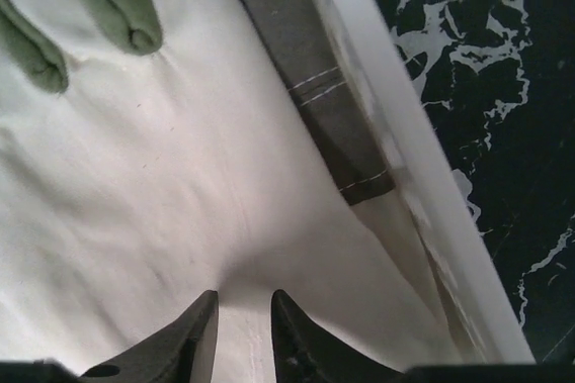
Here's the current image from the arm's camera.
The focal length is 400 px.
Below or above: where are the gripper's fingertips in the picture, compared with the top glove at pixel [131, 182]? below
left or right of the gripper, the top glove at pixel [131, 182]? left
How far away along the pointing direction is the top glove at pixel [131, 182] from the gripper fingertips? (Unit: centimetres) 2.3 cm
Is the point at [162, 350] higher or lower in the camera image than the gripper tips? lower
